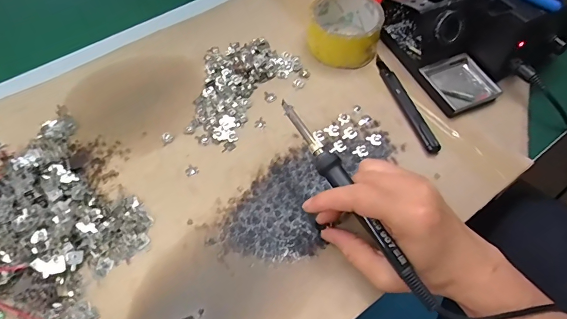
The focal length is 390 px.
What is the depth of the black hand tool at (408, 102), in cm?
44.1
